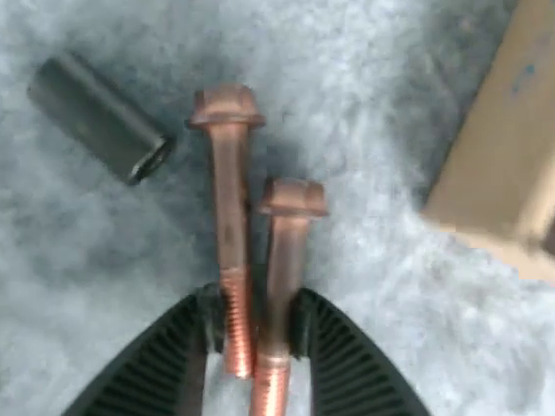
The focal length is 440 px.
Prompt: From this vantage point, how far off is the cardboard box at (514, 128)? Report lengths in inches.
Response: 3.8

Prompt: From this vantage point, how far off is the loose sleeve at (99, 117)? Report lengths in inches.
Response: 4.4

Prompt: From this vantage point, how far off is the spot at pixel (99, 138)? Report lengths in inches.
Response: 4.5

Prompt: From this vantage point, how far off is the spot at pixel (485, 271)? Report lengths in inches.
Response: 5.1

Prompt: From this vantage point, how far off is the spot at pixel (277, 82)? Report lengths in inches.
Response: 5.0

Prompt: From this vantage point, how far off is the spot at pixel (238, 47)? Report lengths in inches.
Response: 5.0

